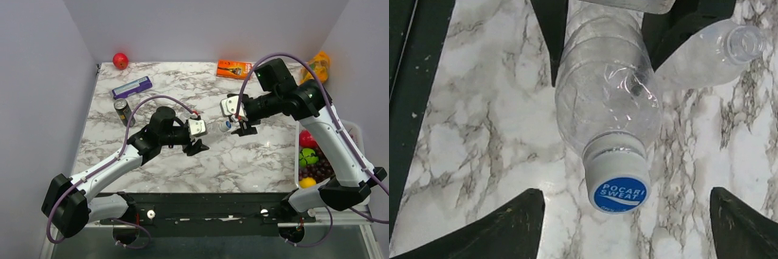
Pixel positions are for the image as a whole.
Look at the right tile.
[request] Please report the left/right offset of the blue cap located at (619, 194) from the gripper. Give it in centimetres. Number only. Count right as positive.
[reply] -0.3
[request] Estimate the distance between the camera and the blue cap located at (619, 194). Give it in centimetres. Number only.
[reply] 17.1
